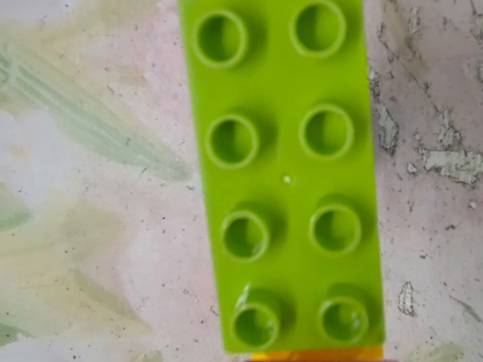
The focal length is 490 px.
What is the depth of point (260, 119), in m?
0.085
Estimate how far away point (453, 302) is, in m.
0.215
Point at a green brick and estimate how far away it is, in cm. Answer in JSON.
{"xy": [273, 43], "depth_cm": 8.3}
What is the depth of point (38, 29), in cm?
20.3
